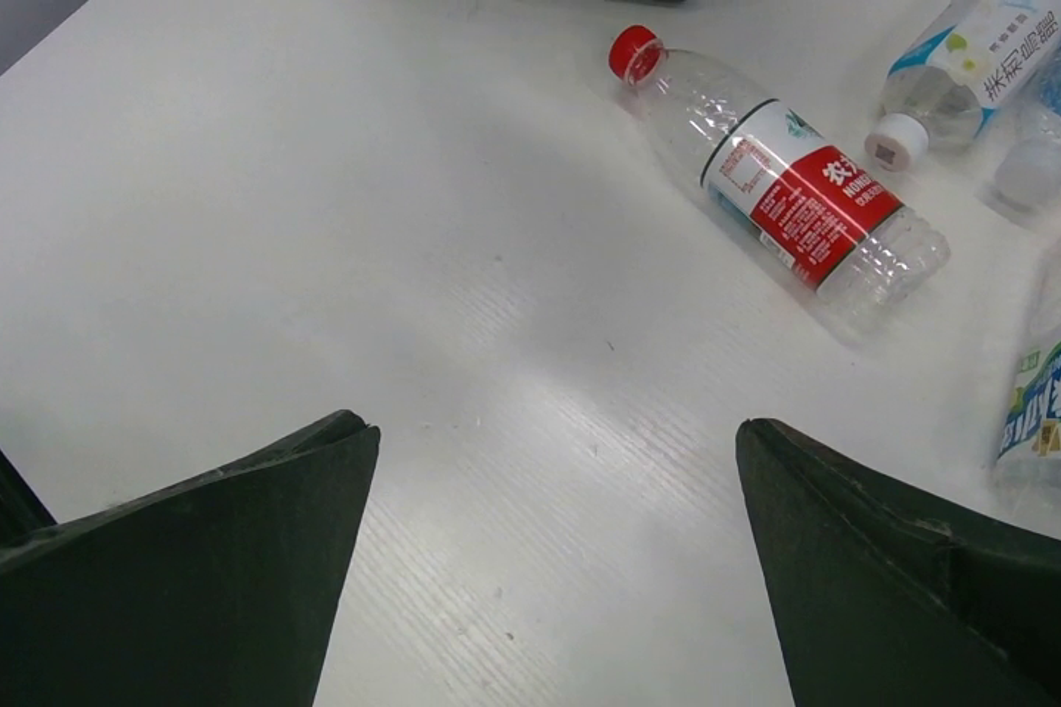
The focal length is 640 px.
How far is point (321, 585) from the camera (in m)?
0.119
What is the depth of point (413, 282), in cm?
40.4
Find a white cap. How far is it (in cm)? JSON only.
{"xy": [896, 143], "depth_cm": 34.8}
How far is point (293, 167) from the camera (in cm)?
43.8
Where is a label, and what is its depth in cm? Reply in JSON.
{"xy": [778, 176], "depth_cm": 33.1}
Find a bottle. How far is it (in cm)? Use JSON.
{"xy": [861, 249], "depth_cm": 31.6}
